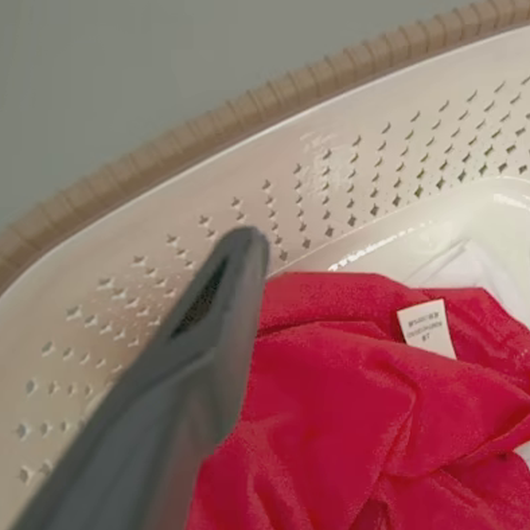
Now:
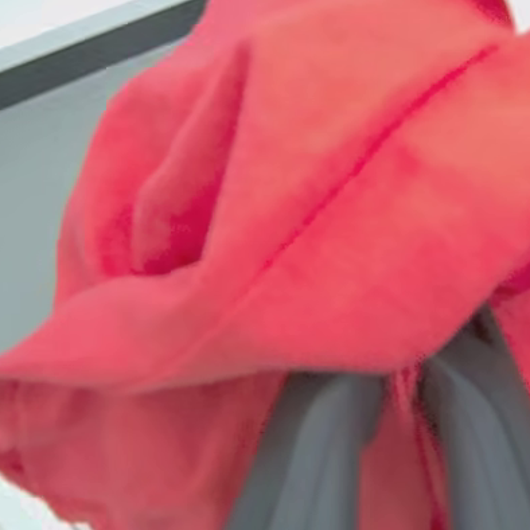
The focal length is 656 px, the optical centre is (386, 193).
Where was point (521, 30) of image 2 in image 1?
moved
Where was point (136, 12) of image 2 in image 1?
out of view
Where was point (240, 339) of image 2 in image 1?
moved
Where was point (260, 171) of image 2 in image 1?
moved
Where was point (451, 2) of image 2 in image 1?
moved
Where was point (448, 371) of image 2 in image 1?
moved
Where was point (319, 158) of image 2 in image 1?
moved
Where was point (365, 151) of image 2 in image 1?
moved
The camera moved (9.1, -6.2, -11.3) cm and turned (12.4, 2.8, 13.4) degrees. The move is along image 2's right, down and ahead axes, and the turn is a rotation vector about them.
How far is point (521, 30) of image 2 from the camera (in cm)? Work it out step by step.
Same point in image 1: it moved, so can't triangulate
Depth ≈ 9.1 cm
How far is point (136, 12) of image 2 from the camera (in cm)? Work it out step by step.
Same point in image 1: out of view, so can't triangulate
Depth ≈ 55.9 cm
